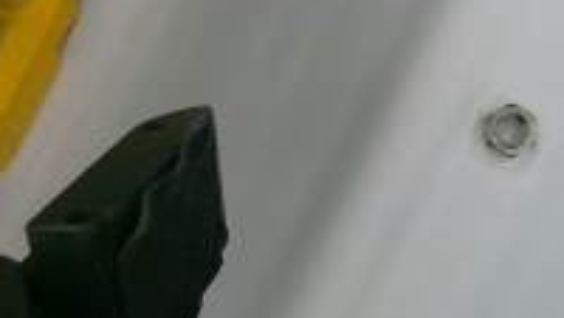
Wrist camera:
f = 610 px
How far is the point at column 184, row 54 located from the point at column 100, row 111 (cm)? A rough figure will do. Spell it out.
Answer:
five centimetres
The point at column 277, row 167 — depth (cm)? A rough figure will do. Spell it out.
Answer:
twenty-eight centimetres
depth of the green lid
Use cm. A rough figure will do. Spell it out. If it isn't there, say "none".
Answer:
none
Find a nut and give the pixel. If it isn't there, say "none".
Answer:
column 514, row 130
